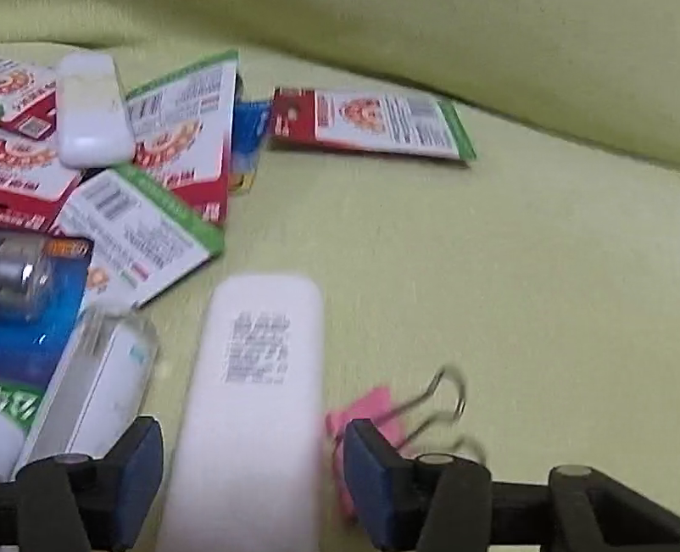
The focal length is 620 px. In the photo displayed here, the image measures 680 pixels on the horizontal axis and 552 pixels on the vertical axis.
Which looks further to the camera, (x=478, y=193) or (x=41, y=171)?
(x=478, y=193)

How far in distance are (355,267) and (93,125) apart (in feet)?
0.423

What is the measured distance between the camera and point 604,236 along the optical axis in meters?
0.323

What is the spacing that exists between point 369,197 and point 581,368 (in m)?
0.123

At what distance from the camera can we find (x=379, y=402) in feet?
0.692

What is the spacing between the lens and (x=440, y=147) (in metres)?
0.330

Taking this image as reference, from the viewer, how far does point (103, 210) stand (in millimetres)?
241

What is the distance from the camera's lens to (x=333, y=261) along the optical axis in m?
0.261

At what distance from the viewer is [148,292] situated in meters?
0.217

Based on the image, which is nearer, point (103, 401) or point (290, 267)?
point (103, 401)

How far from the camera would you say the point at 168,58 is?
38.7 centimetres

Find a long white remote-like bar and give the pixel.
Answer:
(253, 413)

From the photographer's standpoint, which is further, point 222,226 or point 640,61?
point 640,61

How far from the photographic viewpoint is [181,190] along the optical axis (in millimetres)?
250

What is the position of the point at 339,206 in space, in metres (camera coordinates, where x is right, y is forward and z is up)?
(0.000, 0.290, 0.031)

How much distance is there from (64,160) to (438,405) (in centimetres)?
18.2

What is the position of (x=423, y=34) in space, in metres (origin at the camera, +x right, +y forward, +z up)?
(0.056, 0.392, 0.154)

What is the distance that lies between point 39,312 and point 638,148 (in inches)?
16.20
